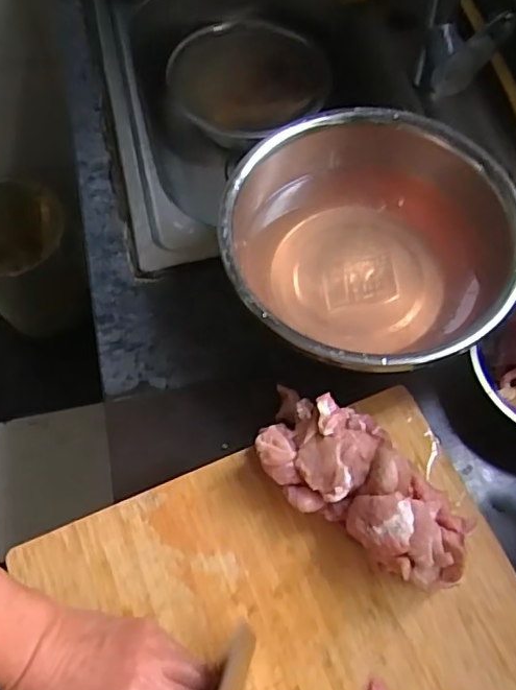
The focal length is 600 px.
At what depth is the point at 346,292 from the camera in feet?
1.833

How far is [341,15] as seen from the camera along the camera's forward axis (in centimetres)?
80.5

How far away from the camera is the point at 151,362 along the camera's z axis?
0.560 meters

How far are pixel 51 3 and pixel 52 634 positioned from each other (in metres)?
0.936

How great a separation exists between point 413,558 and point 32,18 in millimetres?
991

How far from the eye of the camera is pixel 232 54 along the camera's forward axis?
901 millimetres

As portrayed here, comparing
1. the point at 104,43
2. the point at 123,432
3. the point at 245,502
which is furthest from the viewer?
the point at 104,43

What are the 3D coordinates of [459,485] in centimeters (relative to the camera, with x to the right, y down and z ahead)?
(16.1, 11.3, 47.6)

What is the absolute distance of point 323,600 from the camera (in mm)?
442

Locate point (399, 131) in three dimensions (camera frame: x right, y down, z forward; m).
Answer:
(0.126, -0.189, 0.540)

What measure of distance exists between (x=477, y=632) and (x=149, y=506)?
26.2cm

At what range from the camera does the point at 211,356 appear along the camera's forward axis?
0.568 m

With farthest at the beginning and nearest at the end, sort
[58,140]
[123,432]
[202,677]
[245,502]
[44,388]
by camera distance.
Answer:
[44,388], [58,140], [123,432], [245,502], [202,677]

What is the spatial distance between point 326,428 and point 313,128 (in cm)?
27.9

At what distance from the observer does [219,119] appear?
842 mm

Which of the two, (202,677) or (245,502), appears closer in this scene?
(202,677)

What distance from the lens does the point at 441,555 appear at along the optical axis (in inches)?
15.42

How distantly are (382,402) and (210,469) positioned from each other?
0.515 ft

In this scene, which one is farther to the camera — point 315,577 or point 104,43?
point 104,43

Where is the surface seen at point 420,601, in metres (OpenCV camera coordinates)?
(0.121, 0.190, 0.439)

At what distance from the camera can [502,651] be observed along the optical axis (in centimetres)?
41.9

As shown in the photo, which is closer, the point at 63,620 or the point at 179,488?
the point at 63,620

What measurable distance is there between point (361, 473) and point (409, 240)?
0.246 m
